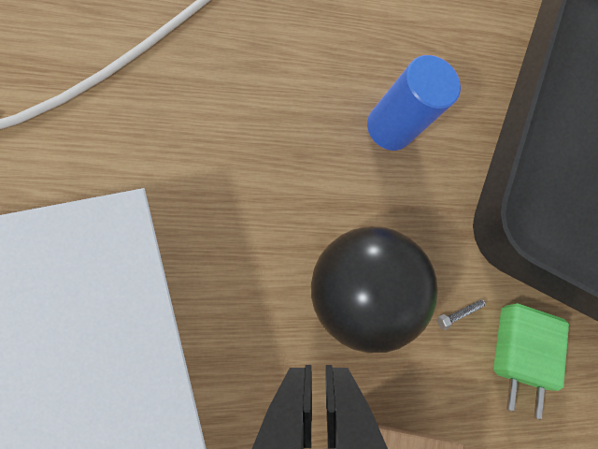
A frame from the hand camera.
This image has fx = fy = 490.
Query: what is distance of the ball seen at (374, 289) to the camera
In cm, please.
Result: 23.2 cm, roughly.
Query: Report the depth value at the bolt seen at (459, 314). In cm, please.
Result: The bolt seen at (459, 314) sits about 30.4 cm away.
Query: Is it more than 14 cm from the camera to the cylinder seen at (414, 102)? (Y/N)
Result: Y
Query: how about point (287, 367), is it farther than 40 cm from the camera
(Y/N)
Result: N
Query: So how far away from us is the charger seen at (531, 352) in this picture, in cm?
Result: Roughly 29.6 cm.
